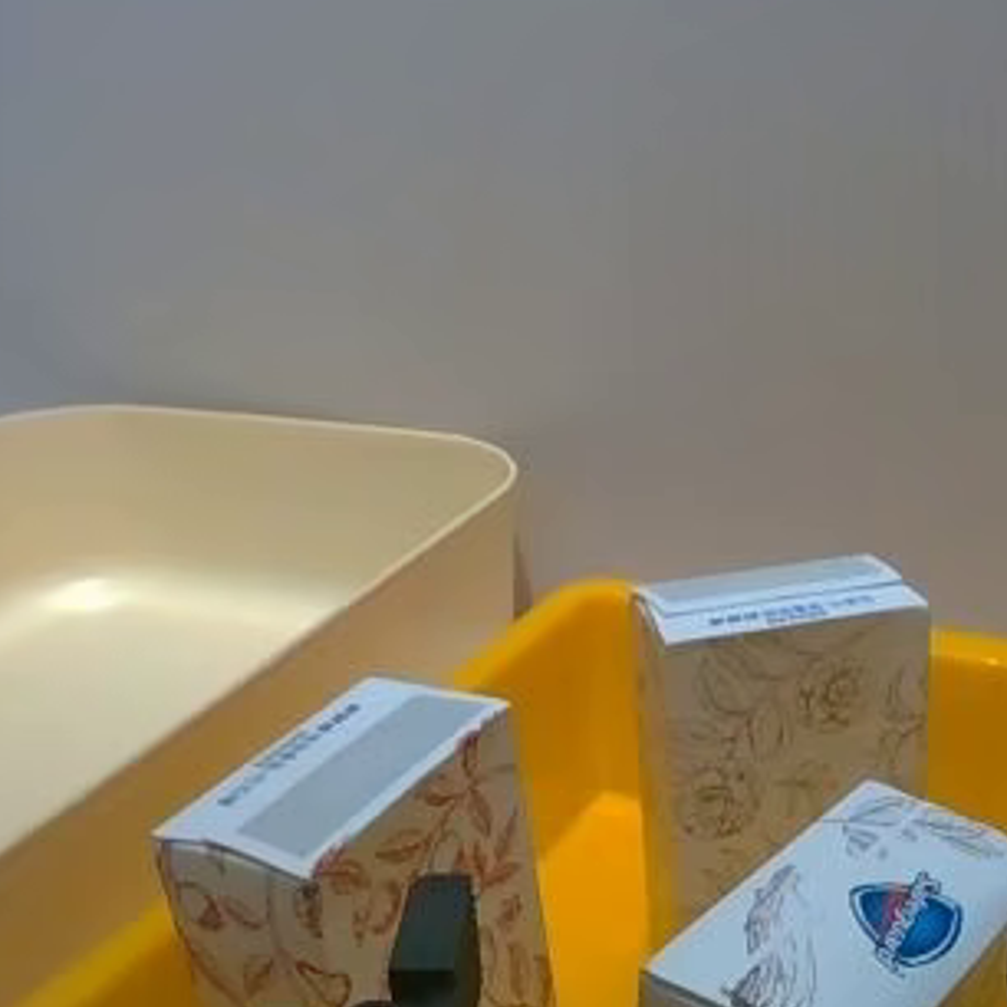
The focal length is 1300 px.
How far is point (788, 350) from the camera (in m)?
0.413
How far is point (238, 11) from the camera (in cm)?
44.2
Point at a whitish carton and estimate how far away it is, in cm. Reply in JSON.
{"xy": [778, 676], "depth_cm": 27.8}
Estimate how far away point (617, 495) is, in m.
0.464
